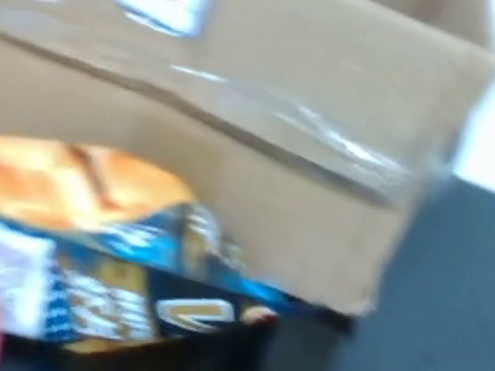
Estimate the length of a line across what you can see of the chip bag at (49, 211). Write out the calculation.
True size ≈ 9.3 cm
Edges: (25, 335), (63, 144)
Apparent size = √((63 - 25)² + (335 - 144)²) = 195 px
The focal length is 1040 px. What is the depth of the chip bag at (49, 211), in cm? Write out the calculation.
Distance = focal length × true size / apparent size = 1040 × 9.3 / 195 = 49.6 cm
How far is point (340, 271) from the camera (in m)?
0.570
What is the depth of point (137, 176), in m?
0.508
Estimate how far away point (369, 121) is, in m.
0.502
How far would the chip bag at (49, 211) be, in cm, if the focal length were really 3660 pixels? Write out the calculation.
Distance = focal length × true size / apparent size = 3660 × 9.3 / 195 = 174.6 cm
